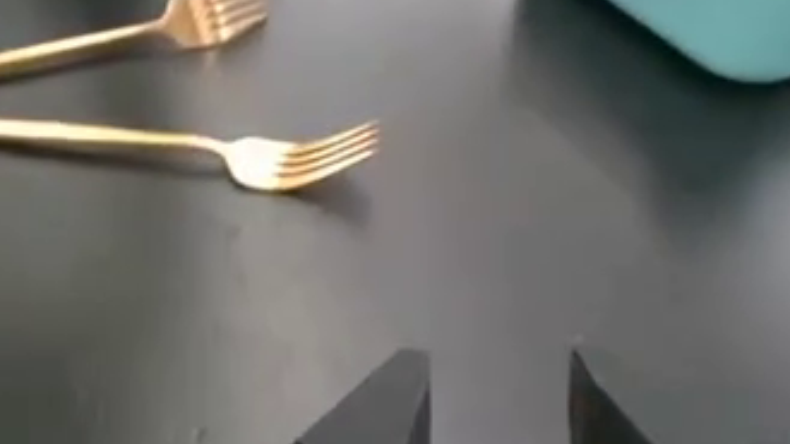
What's the approach distance from the fingertips to the gold fork at pixel x=207, y=18?
(a) 15.4 cm
(b) 28.4 cm
b
Give me the side offset to the gold fork at pixel x=207, y=18, measured from the fingertips.
(a) left by 11.4 cm
(b) right by 11.4 cm
a
